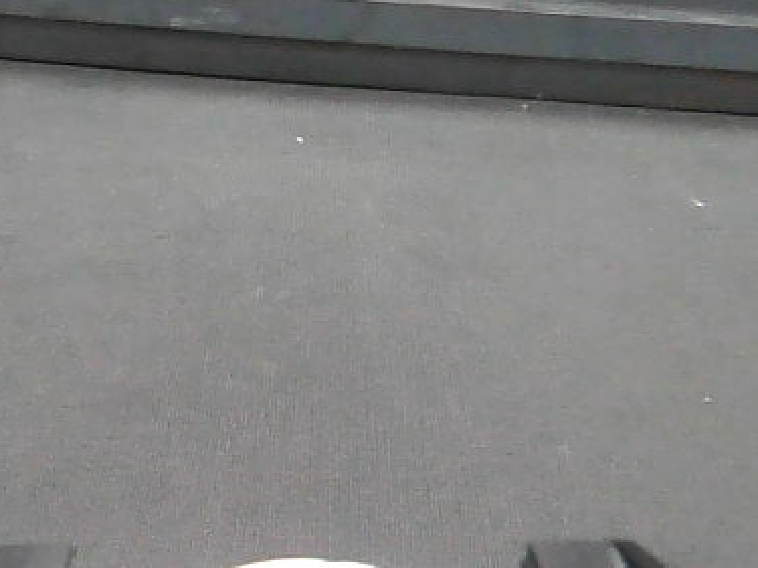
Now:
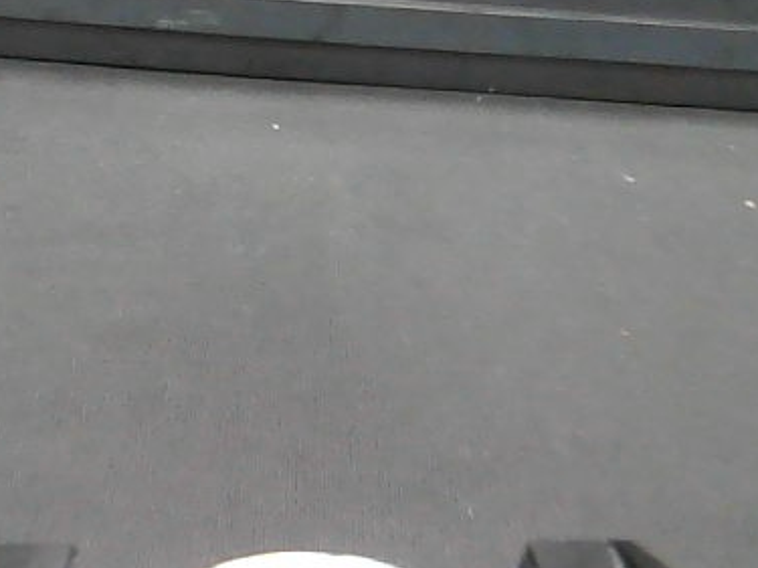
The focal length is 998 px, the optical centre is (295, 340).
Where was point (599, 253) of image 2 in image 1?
[668, 293]
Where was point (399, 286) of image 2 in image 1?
[441, 334]
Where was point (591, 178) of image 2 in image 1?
[653, 201]
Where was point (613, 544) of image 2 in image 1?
on the gripper
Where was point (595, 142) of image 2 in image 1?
[655, 157]
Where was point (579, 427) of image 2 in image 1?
[659, 519]
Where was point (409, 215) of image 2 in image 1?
[450, 246]
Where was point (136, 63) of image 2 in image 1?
[146, 65]
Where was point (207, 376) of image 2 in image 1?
[222, 451]
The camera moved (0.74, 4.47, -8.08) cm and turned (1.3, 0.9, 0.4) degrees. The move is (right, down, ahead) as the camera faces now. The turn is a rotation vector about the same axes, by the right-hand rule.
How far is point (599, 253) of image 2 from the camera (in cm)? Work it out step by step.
In image 1: (668, 293)
Lens distortion: small
With the camera's turn undone = (668, 293) rotated by (-1.3, -0.9, -0.4) degrees = (650, 313)
Parallax in y = 313 - 253 = 60 px
Pixels from centre = 313 - 340 = -27 px
Depth = (focal length * move down - pixels from centre * move ahead) / parallax = (998 * 4.47 - (-27) * (-8.08)) / 60 = (4461.06 - 218.16) / 60 = 4242.9 / 60 = 70.7 cm
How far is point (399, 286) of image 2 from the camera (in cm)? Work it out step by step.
In image 1: (441, 334)
Lens distortion: small
With the camera's turn undone = (441, 334) rotated by (-1.3, -0.9, -0.4) degrees = (425, 356)
Parallax in y = 356 - 286 = 70 px
Pixels from centre = 356 - 340 = 16 px
Depth = (focal length * move down - pixels from centre * move ahead) / parallax = (998 * 4.47 - 16 * (-8.08)) / 70 = (4461.06 - (-129.28)) / 70 = 4590.34 / 70 = 65.6 cm
